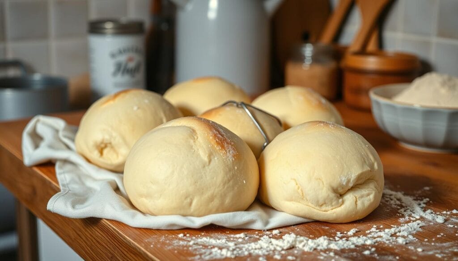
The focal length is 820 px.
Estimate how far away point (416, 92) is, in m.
0.944
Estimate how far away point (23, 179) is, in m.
0.883
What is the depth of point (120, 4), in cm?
137.7
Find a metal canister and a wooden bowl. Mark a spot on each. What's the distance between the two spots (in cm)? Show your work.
Metal canister: pixel (116, 55), depth ~ 120.7 cm
Wooden bowl: pixel (375, 73), depth ~ 110.1 cm
Gap in the image plane ~ 36.5 cm
Depth gap = 120.7 - 110.1 = 10.6 cm
Distance = sqrt(gap in the image plane**2 + depth gap**2) = sqrt(36.5**2 + 10.6**2) = 38.0 cm
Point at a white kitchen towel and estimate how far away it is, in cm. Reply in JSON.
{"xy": [111, 190], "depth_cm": 76.7}
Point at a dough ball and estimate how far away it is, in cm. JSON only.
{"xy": [191, 170], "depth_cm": 72.0}
